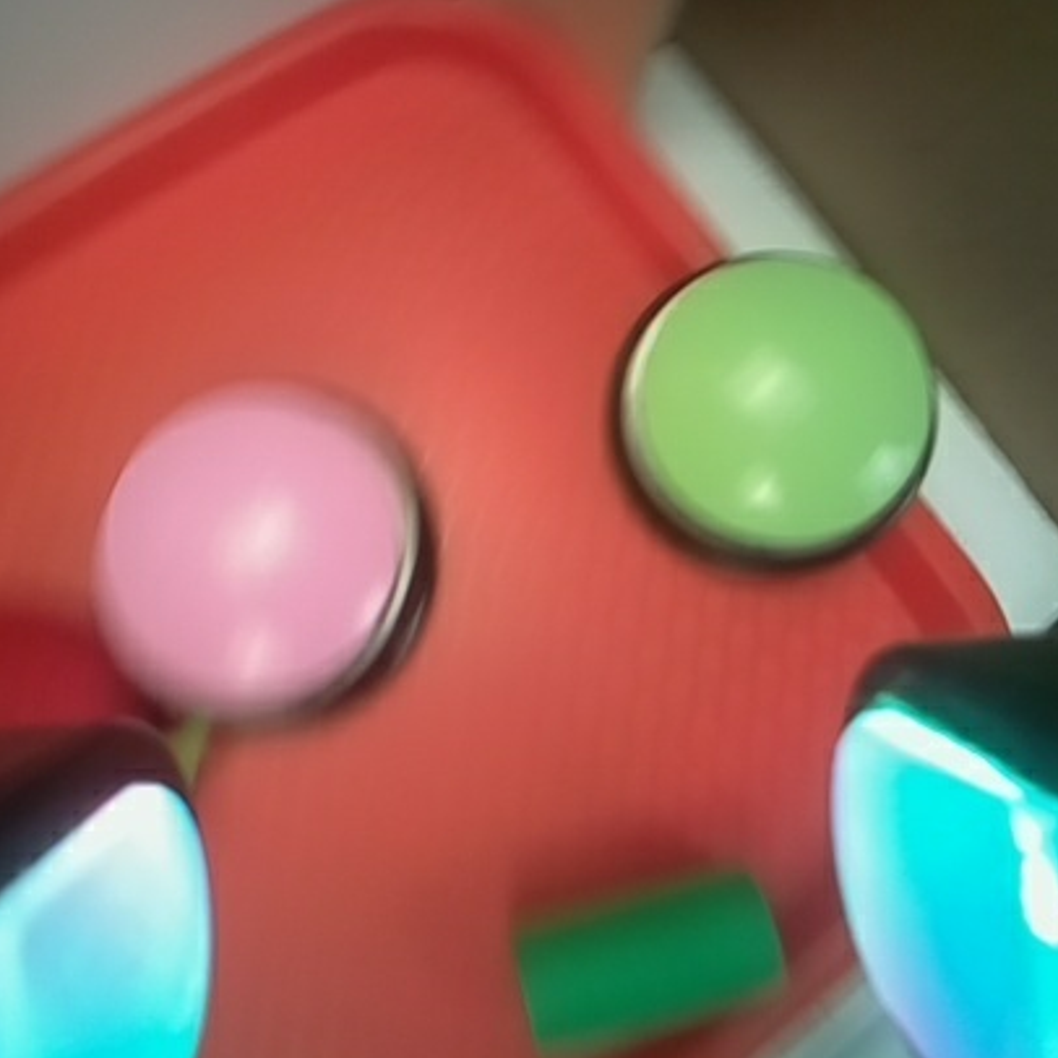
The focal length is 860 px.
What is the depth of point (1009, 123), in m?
0.209
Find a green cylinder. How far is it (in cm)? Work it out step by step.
Pixel: (629, 970)
Opposite edges: (526, 998), (775, 930)
Apparent size = √((775 − 526)² + (998 − 930)²) = 258 px
Real size ≈ 6.1 cm
Depth = focal length × real size / apparent size = 860 × 6.1 / 258 = 20.3 cm
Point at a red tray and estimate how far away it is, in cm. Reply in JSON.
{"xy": [397, 209], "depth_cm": 26.6}
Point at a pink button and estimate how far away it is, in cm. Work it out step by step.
Pixel: (256, 532)
Opposite edges: (100, 551), (415, 551)
Apparent size = 415 − 100 = 315 px
Real size ≈ 7.5 cm
Depth = focal length × real size / apparent size = 860 × 7.5 / 315 = 20.5 cm
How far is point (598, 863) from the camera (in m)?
0.226
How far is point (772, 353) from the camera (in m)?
0.213
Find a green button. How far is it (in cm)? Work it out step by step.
Pixel: (777, 410)
Opposite edges: (626, 380), (931, 431)
Apparent size = √((931 − 626)² + (431 − 380)²) = 309 px
Real size ≈ 7.7 cm
Depth = focal length × real size / apparent size = 860 × 7.7 / 309 = 21.4 cm
